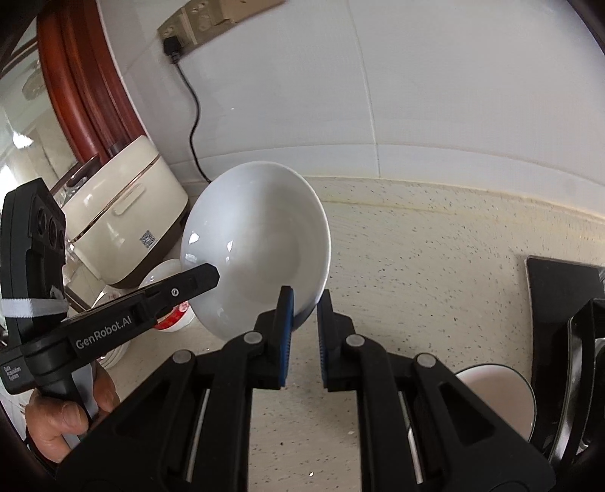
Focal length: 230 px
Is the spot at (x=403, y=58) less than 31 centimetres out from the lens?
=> yes
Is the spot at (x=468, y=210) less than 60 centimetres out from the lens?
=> yes
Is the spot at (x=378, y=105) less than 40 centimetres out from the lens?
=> yes
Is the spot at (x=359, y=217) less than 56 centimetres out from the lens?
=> yes
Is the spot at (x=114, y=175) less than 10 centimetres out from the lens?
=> no
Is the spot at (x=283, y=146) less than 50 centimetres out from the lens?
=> yes
